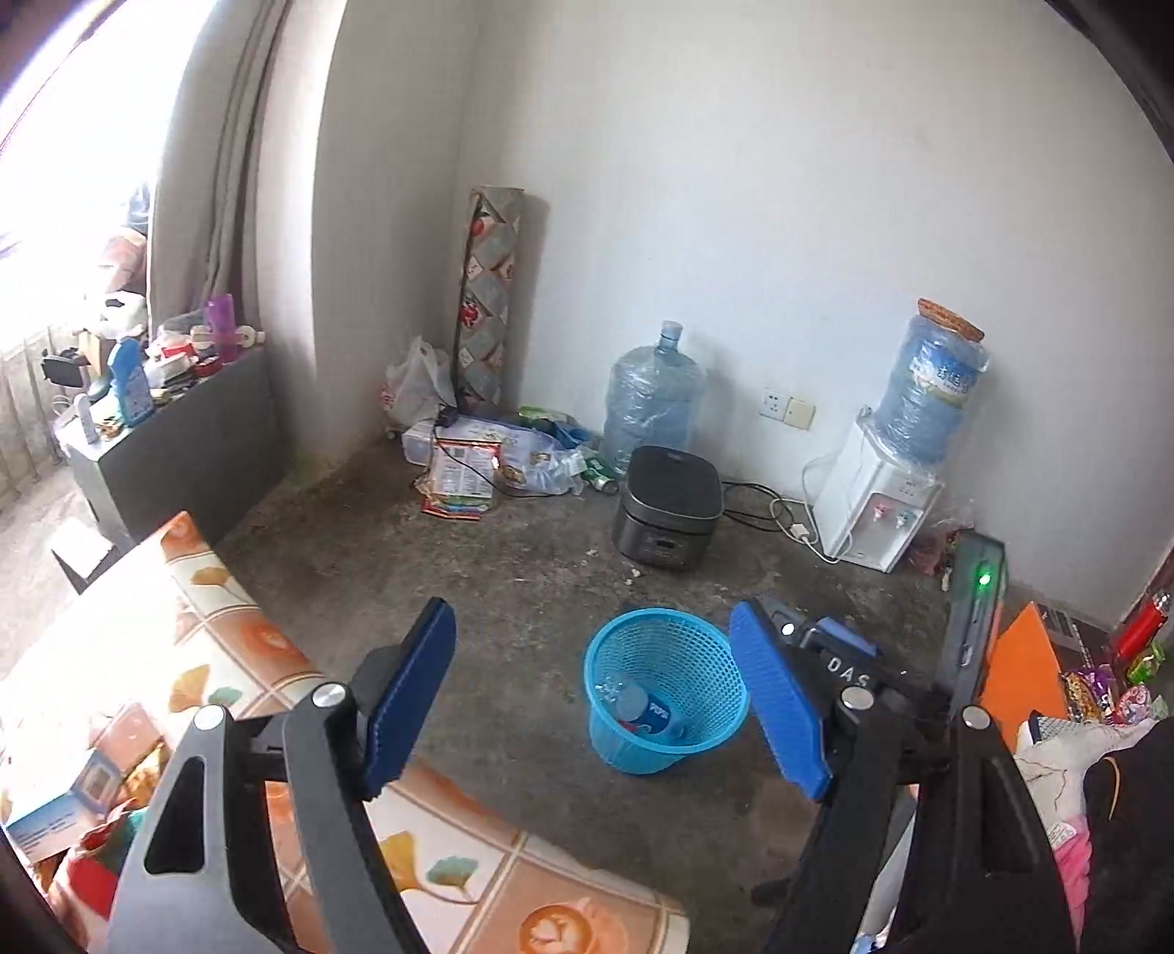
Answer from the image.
Operator: Going by the photo, to move the white dispenser @ (881, 514) to where the dark rice cooker @ (668, 518) is, would you go right or left?
Robot: left
Operator: Would the dark rice cooker @ (668, 518) be too wide to fit between fingers spread 0.11m apart?
Robot: Yep
